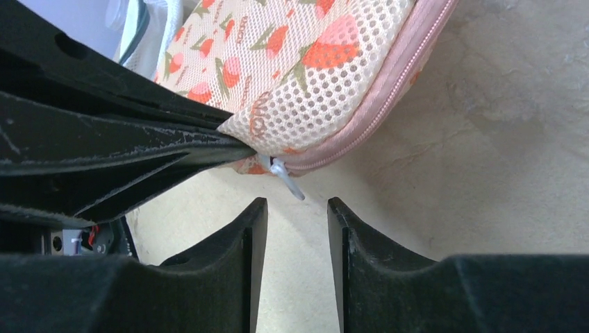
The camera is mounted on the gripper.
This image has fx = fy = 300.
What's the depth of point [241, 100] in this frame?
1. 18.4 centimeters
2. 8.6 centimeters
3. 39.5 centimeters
1
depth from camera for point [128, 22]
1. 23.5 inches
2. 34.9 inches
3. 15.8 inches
3
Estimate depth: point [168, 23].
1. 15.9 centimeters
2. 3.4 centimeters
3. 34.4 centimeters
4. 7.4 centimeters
3
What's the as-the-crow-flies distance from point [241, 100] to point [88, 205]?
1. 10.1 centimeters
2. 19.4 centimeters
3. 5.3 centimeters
1
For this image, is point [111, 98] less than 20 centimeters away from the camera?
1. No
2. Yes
2
